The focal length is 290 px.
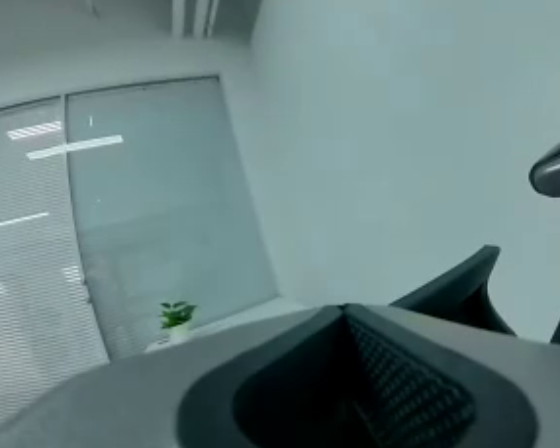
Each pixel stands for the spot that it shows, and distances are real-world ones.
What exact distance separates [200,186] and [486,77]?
1.867 meters

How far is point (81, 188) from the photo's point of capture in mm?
1853

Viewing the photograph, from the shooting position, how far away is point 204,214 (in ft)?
6.851

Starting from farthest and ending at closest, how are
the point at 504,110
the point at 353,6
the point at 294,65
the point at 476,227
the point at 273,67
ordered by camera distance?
1. the point at 273,67
2. the point at 294,65
3. the point at 353,6
4. the point at 476,227
5. the point at 504,110

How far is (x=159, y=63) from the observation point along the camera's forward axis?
2.095m

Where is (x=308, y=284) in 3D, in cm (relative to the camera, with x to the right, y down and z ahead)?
(19.4, 43.3, 210.6)

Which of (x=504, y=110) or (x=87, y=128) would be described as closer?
(x=504, y=110)

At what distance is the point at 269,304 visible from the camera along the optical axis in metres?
2.130

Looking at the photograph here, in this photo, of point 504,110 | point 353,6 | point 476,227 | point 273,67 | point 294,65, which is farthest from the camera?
point 273,67

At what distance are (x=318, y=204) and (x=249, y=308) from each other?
91.2 centimetres

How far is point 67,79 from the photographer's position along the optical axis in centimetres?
186.0

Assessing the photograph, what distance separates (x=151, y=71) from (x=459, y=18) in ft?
7.178

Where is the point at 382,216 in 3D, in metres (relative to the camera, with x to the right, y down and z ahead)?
(0.436, -0.026, 1.215)

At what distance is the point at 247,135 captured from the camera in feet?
7.330

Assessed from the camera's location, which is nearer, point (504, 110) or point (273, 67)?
point (504, 110)

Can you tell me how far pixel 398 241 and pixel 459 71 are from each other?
707 mm

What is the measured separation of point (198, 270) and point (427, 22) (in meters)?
1.914

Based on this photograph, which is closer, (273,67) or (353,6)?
(353,6)

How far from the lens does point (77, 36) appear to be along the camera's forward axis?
74.63 inches

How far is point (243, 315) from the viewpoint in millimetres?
2055

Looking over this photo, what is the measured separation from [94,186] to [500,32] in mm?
2284

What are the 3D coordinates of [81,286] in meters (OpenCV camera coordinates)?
(-1.266, 0.429, 1.790)

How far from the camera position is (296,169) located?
6.205 feet
